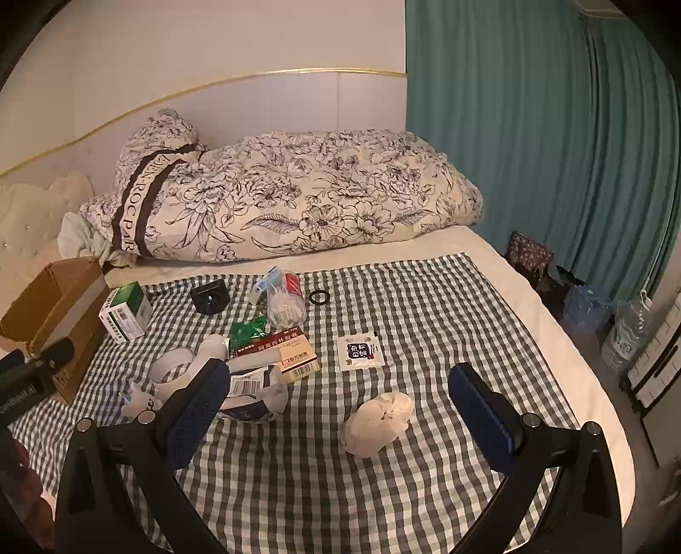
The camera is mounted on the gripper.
Q: How much extra distance from the camera does the white sachet at pixel [361, 352] have compared with the crumpled white wad at pixel [377, 422]?
[1] 0.016 metres
[2] 0.122 metres
[3] 0.032 metres
[4] 0.062 metres
A: 2
Q: Less than 0.4 metres from the camera: is that where the rolled floral duvet at pixel [298, 200] is?
[1] Yes
[2] No
A: 2
Q: Find the depth of point [271, 489].
[1] 0.496 metres
[2] 0.139 metres
[3] 0.324 metres
[4] 0.212 metres
A: 4
Q: Tell me which of point [232, 235] and the teal curtain at pixel [532, 141] is more distant from the lens.
[1] the teal curtain at pixel [532, 141]
[2] point [232, 235]
A: 1
